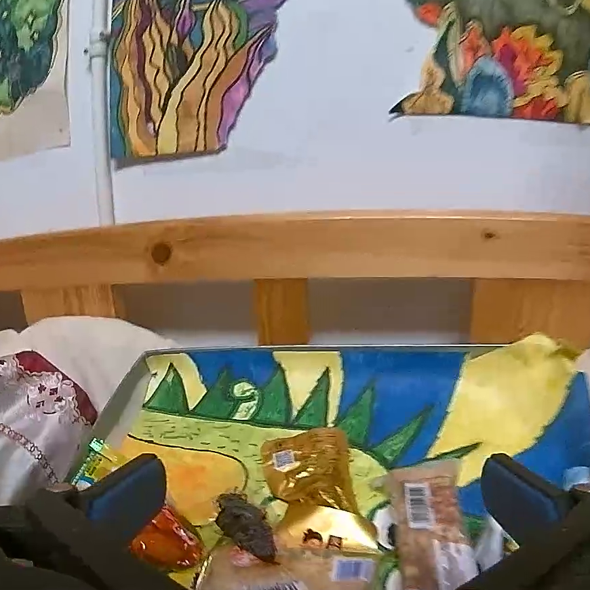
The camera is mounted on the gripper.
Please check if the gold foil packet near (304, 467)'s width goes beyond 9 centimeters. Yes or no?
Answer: no
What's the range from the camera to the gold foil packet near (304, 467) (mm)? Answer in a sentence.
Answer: The gold foil packet near (304, 467) has a depth from the camera of 328 millimeters.
